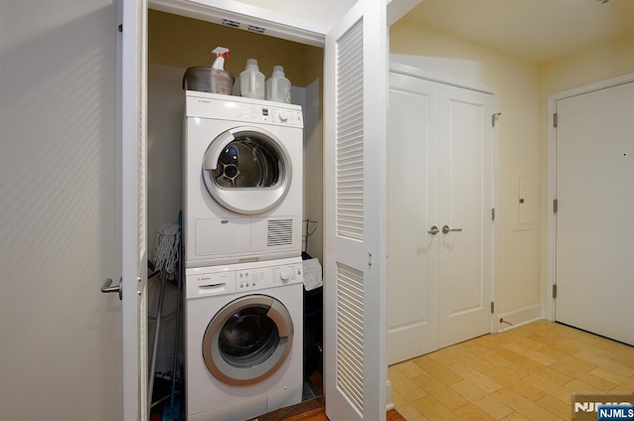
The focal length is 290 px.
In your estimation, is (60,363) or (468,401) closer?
(60,363)

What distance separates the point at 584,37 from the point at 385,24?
2.44 m

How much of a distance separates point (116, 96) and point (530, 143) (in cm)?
329

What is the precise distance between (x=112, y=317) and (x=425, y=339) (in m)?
2.03

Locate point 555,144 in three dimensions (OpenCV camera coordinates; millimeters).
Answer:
(2284, -631, 2757)

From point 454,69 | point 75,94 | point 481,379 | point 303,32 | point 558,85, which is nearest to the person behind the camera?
point 75,94

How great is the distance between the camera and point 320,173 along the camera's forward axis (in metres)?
2.02

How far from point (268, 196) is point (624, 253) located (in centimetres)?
290

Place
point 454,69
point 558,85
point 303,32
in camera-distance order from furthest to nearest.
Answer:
1. point 558,85
2. point 454,69
3. point 303,32

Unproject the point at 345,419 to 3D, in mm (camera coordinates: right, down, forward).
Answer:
(133, 982, 1355)

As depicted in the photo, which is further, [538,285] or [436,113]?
[538,285]

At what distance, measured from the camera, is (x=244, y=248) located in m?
1.53

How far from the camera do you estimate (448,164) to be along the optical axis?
7.49ft

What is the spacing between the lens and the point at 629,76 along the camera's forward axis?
7.48 ft

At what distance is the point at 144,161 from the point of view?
3.65ft

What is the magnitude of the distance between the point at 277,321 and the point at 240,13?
1.54m

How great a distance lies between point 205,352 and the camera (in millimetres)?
1388

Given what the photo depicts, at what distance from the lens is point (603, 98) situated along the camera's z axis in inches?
95.9

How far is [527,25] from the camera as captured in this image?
2.21 m

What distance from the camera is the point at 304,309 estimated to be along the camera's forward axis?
1912 millimetres

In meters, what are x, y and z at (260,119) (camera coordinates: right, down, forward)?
(-0.30, -0.48, 1.52)

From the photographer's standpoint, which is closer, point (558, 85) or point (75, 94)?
point (75, 94)

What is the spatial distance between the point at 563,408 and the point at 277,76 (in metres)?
2.51
